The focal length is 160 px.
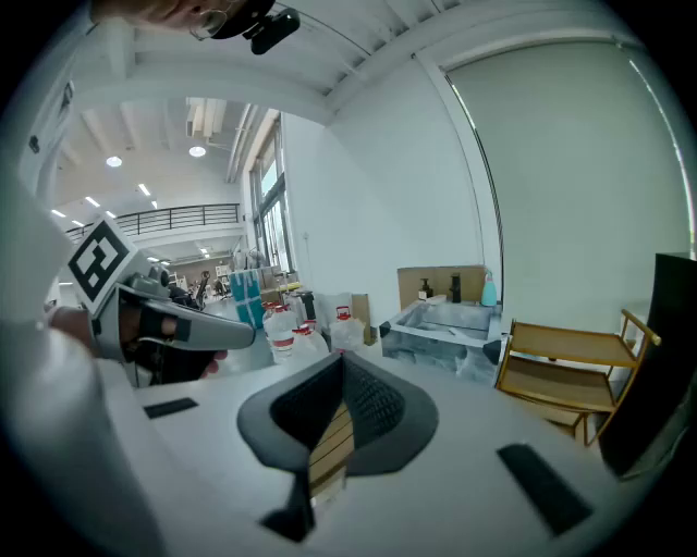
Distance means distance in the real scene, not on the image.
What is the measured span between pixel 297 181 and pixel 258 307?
6.322 ft

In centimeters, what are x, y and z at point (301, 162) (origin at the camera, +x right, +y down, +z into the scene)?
(-66.2, -153.4, 199.5)

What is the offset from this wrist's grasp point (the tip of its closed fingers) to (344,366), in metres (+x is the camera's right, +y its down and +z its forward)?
(0.004, 0.005, -0.011)

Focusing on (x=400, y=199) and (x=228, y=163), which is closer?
(x=400, y=199)

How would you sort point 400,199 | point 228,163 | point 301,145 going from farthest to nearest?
point 228,163, point 301,145, point 400,199

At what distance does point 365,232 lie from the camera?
1.406 metres

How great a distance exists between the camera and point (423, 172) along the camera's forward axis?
37.38 inches

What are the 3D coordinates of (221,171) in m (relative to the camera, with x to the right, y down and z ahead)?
(-4.806, -3.849, 4.721)

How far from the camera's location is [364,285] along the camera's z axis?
1.524m

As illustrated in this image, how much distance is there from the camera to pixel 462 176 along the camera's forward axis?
782 mm

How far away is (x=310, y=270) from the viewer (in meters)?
2.203

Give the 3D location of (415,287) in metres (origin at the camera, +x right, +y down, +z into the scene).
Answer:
(0.475, 0.106, 1.124)

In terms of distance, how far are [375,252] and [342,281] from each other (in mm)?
546

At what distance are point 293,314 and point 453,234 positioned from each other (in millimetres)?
1392

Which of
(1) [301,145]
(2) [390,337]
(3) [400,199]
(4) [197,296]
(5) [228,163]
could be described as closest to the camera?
(2) [390,337]

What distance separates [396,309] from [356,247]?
66.1 centimetres

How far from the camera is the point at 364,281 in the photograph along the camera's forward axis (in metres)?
1.514

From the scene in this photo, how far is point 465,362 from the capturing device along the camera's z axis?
0.474m

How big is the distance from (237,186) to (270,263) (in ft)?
12.654

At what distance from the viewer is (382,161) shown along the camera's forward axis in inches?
44.86

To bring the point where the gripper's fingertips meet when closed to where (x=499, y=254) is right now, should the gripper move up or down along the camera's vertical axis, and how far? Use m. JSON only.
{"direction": "up", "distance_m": 0.155}

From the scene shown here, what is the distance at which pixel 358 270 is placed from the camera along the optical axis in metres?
1.544

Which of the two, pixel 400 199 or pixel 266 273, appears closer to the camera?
pixel 400 199

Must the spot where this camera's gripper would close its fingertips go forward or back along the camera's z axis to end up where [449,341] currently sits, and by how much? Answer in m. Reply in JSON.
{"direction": "forward", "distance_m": 0.415}

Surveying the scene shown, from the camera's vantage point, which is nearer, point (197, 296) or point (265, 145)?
point (197, 296)

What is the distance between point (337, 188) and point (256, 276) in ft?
5.537

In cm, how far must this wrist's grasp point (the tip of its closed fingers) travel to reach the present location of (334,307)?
149.0
